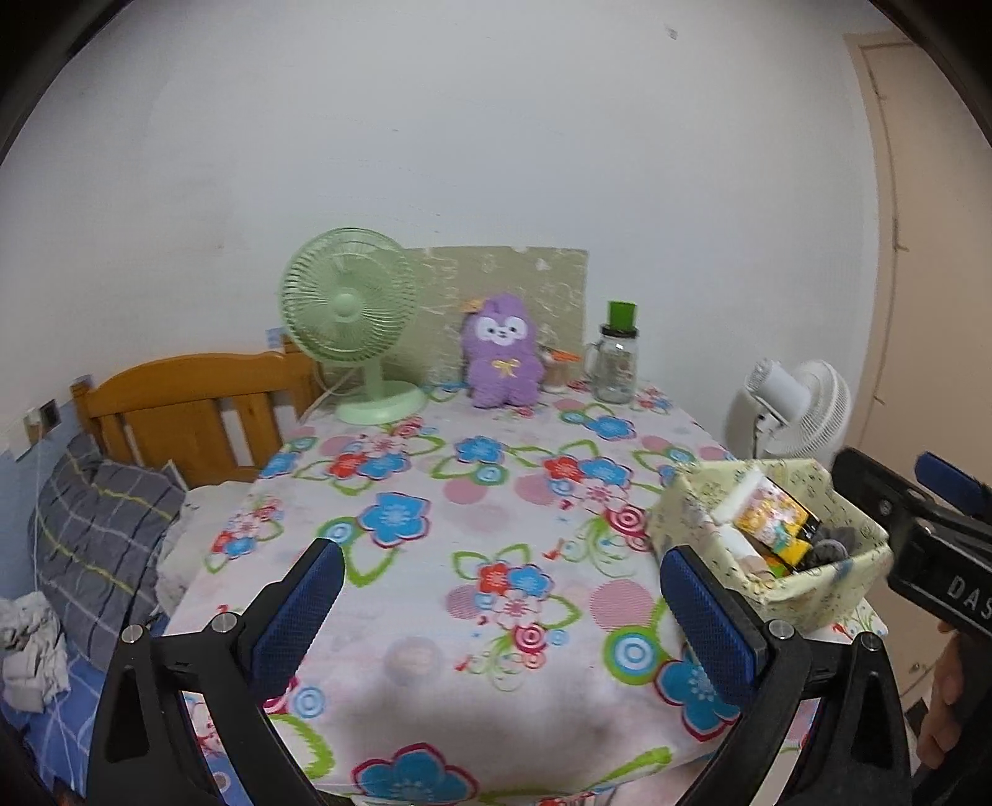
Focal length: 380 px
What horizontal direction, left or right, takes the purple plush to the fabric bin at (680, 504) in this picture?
right
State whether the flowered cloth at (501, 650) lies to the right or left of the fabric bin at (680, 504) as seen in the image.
left
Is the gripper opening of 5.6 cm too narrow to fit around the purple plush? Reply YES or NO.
YES
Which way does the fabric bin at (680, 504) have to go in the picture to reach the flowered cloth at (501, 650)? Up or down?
down
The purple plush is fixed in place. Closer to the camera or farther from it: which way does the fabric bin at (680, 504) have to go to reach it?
farther
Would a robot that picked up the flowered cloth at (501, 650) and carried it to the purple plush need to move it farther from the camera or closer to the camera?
farther
